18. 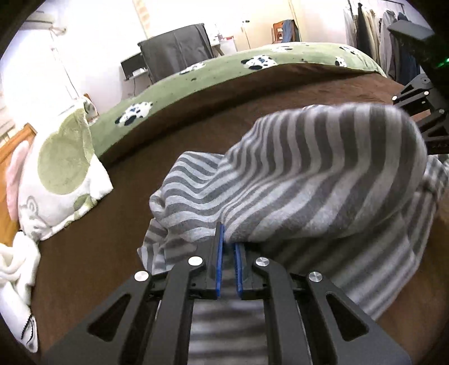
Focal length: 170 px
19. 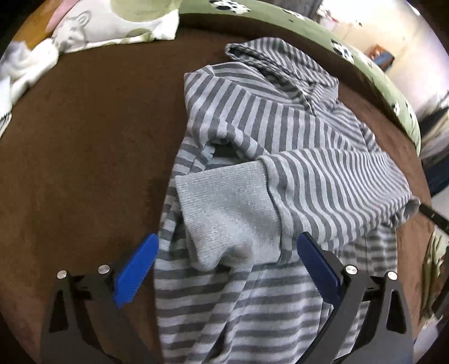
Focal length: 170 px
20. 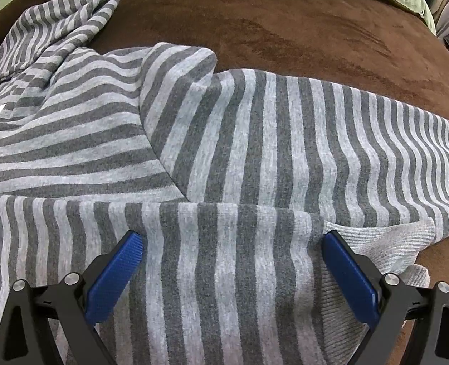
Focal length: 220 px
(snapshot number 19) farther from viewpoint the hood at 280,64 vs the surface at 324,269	The hood at 280,64
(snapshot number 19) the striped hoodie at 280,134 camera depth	0.214 metres
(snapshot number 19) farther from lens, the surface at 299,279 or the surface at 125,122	The surface at 125,122
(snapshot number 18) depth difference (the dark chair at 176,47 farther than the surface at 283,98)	0.355 metres
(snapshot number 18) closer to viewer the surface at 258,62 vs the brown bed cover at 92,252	The brown bed cover at 92,252
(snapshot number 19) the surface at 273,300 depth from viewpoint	0.130 metres
